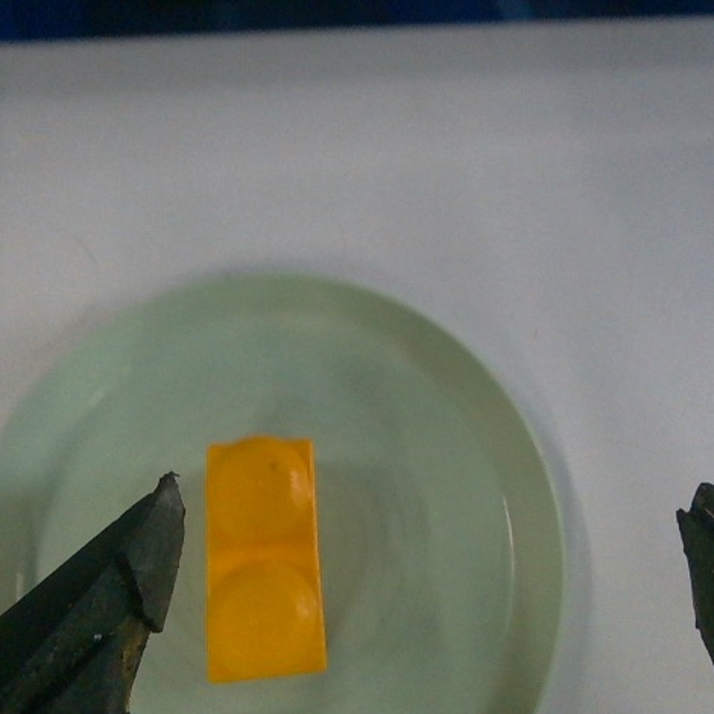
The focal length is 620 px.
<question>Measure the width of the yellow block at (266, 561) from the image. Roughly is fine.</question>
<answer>Around 3 cm, I'd say.</answer>
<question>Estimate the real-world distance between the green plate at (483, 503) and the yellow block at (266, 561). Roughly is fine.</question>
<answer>Estimated: 8 cm.</answer>
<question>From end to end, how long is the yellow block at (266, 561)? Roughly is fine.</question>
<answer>close to 6 cm</answer>
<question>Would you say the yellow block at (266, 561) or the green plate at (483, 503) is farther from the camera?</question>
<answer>the green plate</answer>
